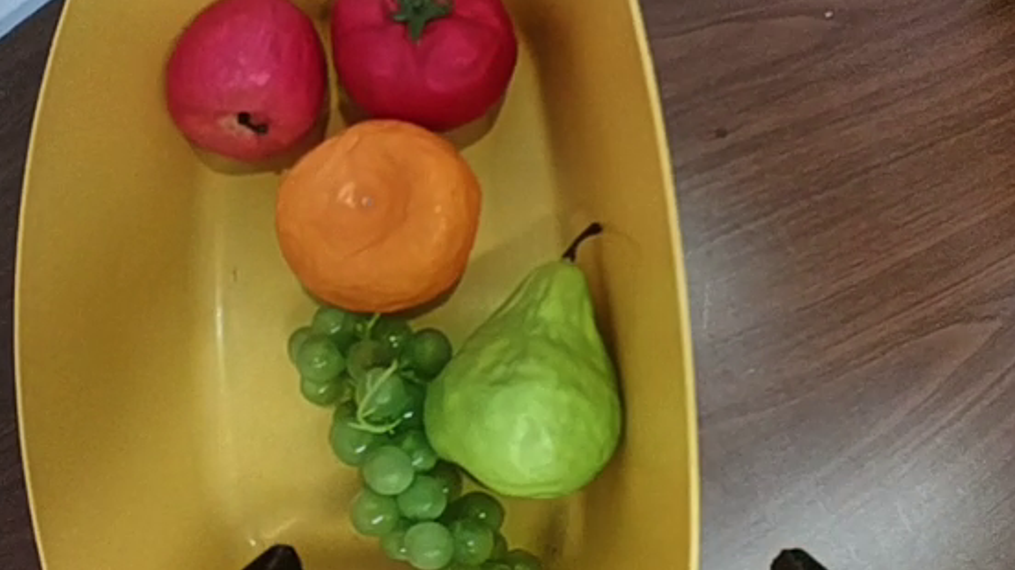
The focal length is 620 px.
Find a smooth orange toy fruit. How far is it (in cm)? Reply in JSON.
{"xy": [381, 203], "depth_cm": 22.1}
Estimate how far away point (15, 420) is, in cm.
26.9
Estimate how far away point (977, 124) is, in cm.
28.2
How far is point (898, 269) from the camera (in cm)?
27.1
